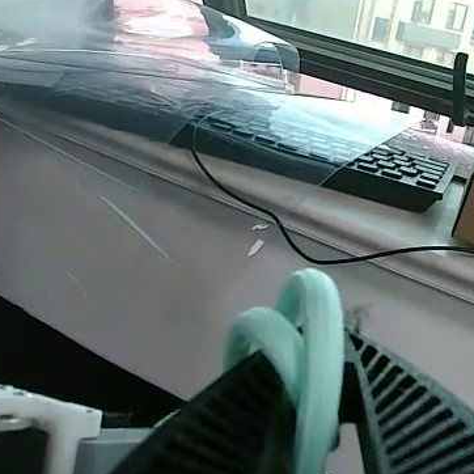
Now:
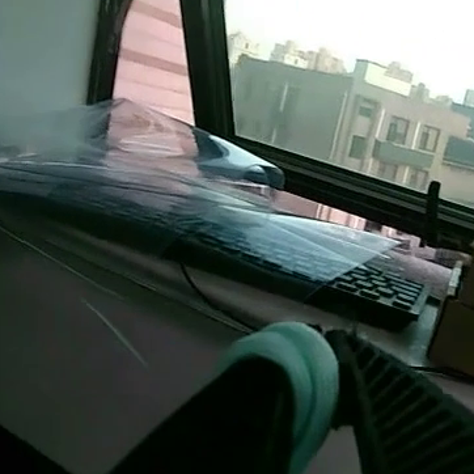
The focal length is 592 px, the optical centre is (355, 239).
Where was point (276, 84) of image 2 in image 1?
out of view
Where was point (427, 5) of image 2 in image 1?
out of view
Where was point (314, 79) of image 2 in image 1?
out of view
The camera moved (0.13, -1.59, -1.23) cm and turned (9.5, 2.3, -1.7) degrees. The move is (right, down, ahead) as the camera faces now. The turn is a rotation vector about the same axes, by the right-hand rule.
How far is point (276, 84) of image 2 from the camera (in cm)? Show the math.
Match in image 1: out of view, so can't triangulate
Depth by eye ≈ 87.3 cm
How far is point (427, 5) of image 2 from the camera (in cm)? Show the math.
Match in image 1: out of view, so can't triangulate
Depth by eye ≈ 78.3 cm
